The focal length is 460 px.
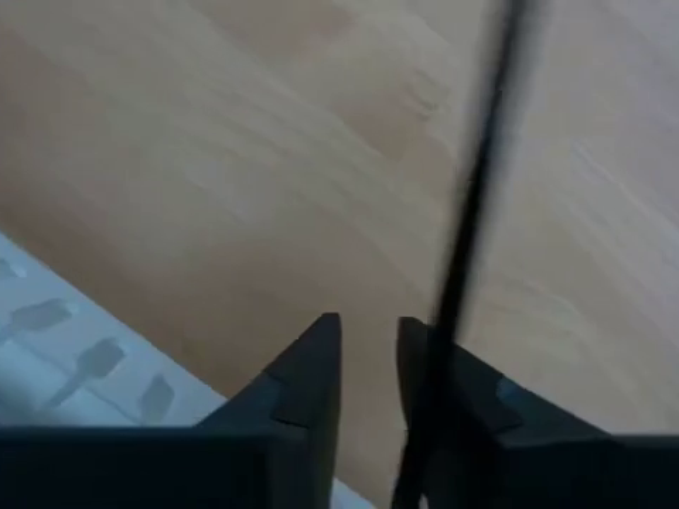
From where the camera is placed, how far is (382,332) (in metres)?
0.148

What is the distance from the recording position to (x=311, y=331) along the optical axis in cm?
9.5

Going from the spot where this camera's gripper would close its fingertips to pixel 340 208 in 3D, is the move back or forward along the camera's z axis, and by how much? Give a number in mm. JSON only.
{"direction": "forward", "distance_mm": 37}

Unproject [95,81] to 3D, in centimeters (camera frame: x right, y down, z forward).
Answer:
(-7.5, -5.3, 13.8)

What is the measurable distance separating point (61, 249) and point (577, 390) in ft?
0.563

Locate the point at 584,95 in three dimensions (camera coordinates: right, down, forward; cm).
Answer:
(8.2, -5.3, 15.5)

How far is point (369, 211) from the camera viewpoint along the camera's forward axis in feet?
0.484

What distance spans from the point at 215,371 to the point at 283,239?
0.046 m

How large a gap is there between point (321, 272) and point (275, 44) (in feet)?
0.240

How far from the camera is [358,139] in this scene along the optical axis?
14.7 centimetres

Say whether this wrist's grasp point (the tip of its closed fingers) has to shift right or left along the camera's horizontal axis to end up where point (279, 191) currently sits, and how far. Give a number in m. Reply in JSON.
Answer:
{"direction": "left", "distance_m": 0.026}

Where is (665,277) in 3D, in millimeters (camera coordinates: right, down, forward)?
(111, 8, 158)

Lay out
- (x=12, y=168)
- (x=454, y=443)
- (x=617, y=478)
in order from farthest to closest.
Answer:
(x=12, y=168) → (x=454, y=443) → (x=617, y=478)

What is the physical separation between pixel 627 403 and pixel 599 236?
0.057m

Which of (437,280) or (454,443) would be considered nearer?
(454,443)

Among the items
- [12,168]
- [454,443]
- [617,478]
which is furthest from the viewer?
[12,168]

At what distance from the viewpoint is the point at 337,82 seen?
0.146 metres

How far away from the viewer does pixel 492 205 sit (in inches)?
5.98

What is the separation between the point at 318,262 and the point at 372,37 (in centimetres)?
7.4

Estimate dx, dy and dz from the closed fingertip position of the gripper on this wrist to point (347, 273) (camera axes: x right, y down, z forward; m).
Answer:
(-0.005, -0.013, 0.037)

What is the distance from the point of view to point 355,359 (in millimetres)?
147

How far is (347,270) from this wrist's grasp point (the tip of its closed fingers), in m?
0.040

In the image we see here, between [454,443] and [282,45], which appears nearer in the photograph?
[454,443]

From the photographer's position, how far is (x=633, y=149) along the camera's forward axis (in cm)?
15.7

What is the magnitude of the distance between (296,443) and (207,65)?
0.415 ft

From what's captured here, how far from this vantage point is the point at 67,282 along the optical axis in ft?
0.450
